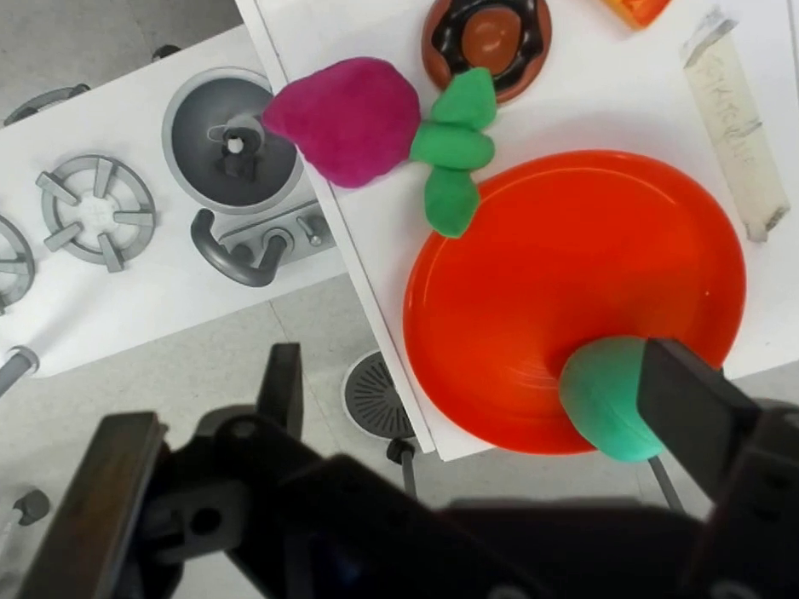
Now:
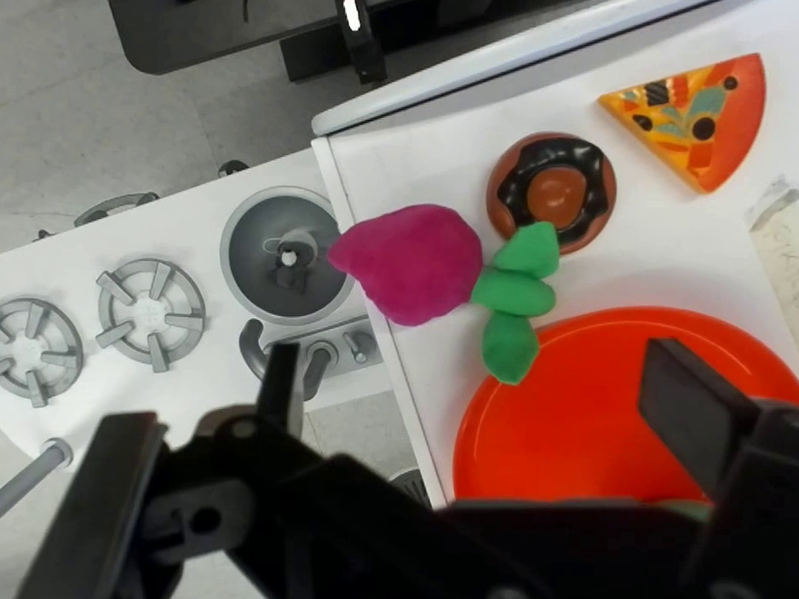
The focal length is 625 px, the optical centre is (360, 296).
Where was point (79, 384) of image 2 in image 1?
[34, 290]
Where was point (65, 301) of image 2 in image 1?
[6, 206]
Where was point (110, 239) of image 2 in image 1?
[44, 137]
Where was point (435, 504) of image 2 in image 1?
[390, 362]
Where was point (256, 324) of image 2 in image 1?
[207, 214]
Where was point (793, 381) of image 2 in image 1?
[721, 214]
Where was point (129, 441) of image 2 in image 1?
on the gripper
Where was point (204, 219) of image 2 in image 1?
[141, 109]
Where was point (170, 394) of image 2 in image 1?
[128, 293]
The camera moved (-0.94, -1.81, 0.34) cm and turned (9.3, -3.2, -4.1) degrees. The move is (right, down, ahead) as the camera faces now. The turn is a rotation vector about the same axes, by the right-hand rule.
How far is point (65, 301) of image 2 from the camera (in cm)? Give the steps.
Same point in image 1: (6, 206)
Lens distortion: small
Without the rotation = (6, 206) rotated by (-9.3, 3.2, 4.1) degrees = (58, 286)
Disparity in y = 286 - 301 = -15 px
Pixels from centre = 286 - 296 = -10 px
Depth = (focal length × move down - pixels from centre × move ahead) / disparity = (625 × (-1.81) - (-10) × 0.34) / (-15) = (-1131.25 - (-3.4)) / (-15) = -1127.85 / (-15) = 75.2 cm
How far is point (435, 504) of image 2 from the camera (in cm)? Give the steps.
Same point in image 1: (390, 362)
Lens distortion: small
Without the rotation = (390, 362) rotated by (-9.3, 3.2, 4.1) degrees = (418, 471)
Disparity in y = 471 - 504 = -33 px
Pixels from centre = 471 - 296 = 175 px
Depth = (focal length × move down - pixels from centre × move ahead) / disparity = (625 × (-1.81) - 175 × 0.34) / (-33) = (-1131.25 - 59.5) / (-33) = -1190.75 / (-33) = 36.1 cm
